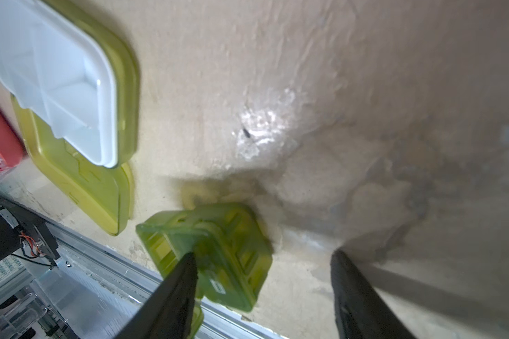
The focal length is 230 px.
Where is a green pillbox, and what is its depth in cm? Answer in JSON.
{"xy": [221, 251], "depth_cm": 9.3}
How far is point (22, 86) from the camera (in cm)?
11.8
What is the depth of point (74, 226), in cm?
25.3
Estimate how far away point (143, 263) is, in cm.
20.5
